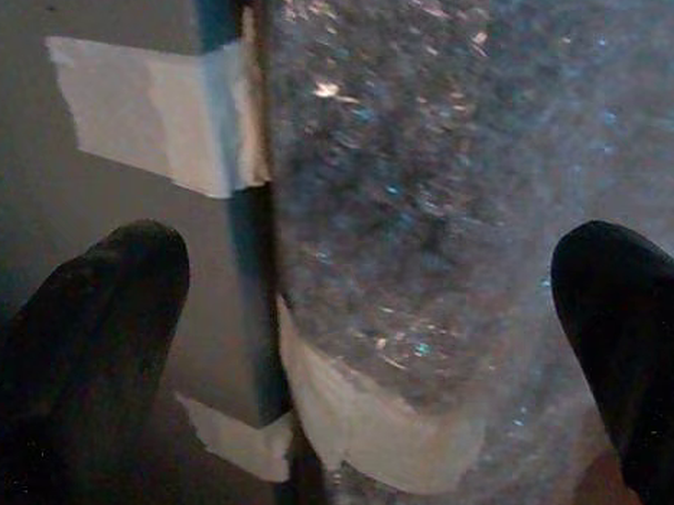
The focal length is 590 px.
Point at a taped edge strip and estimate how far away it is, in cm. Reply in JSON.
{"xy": [358, 423], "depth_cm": 15.2}
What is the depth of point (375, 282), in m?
0.131
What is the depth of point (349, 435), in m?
0.156
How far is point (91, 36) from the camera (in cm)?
13.8
